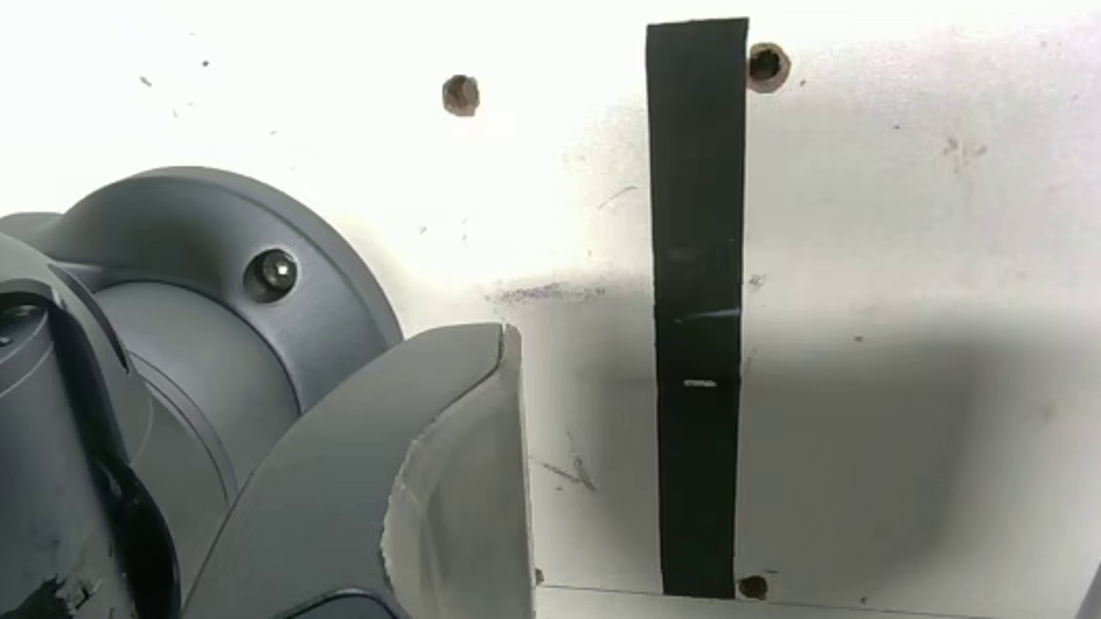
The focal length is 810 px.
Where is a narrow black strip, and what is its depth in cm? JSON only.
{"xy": [694, 59], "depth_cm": 16.4}
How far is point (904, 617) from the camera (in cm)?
22.0
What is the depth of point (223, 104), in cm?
19.0
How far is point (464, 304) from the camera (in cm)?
20.3
